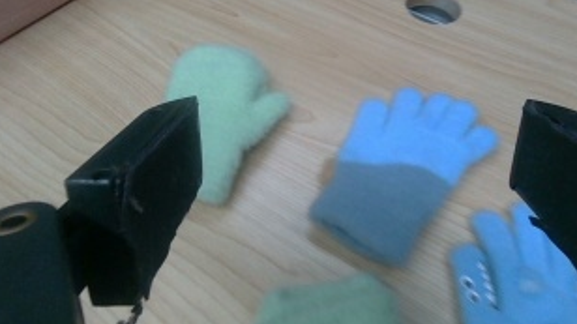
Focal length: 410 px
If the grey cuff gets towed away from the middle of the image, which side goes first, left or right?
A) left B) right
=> B
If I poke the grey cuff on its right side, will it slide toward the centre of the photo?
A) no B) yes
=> B
